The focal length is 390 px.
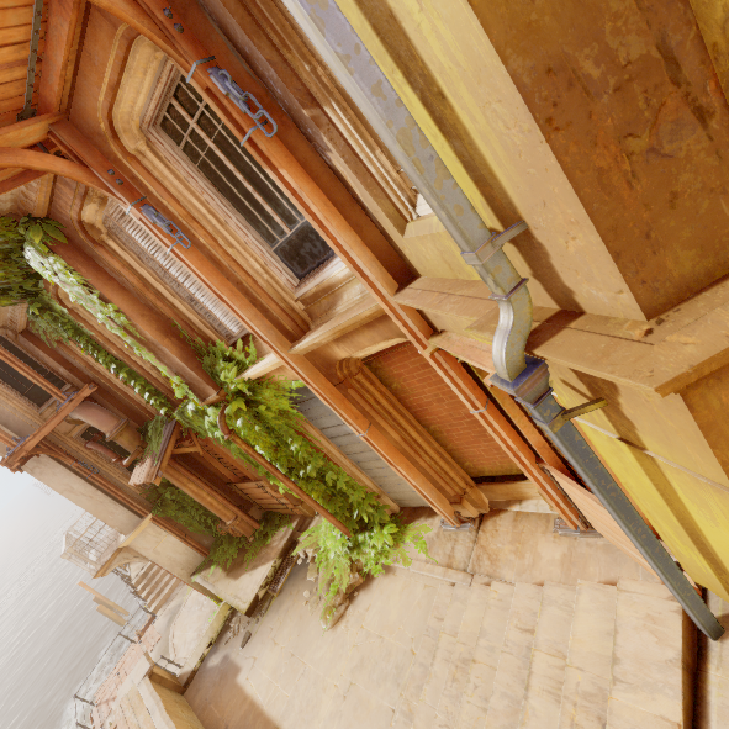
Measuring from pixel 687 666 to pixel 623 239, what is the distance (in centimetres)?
365

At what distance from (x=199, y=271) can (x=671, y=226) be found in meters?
5.06

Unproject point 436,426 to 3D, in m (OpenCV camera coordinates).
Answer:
(1.19, 1.03, 6.70)

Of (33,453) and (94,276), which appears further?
(33,453)

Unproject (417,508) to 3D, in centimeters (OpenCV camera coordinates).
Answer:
(113, 310, 859)

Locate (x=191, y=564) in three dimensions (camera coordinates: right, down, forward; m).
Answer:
(-5.78, 6.65, 13.15)

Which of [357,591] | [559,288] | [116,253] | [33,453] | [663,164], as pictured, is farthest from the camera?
[33,453]

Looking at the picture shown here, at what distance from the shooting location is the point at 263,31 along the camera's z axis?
2.91 metres

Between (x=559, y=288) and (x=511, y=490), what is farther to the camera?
(x=511, y=490)

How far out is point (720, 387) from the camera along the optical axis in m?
1.61

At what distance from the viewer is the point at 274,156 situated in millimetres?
3613

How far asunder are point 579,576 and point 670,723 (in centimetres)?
275

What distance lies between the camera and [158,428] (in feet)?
31.6

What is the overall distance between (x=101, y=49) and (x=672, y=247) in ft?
17.0

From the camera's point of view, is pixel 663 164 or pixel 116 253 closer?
pixel 663 164

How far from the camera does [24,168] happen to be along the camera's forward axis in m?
4.24

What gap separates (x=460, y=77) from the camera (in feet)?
4.66

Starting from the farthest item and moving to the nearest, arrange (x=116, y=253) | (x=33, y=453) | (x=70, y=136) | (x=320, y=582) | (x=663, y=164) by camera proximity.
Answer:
1. (x=33, y=453)
2. (x=320, y=582)
3. (x=116, y=253)
4. (x=70, y=136)
5. (x=663, y=164)

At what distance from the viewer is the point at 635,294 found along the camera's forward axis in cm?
160

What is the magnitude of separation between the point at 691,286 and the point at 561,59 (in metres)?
0.99

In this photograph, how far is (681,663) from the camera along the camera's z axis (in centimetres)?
315

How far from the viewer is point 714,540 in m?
2.51

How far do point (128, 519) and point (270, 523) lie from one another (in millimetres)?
4659
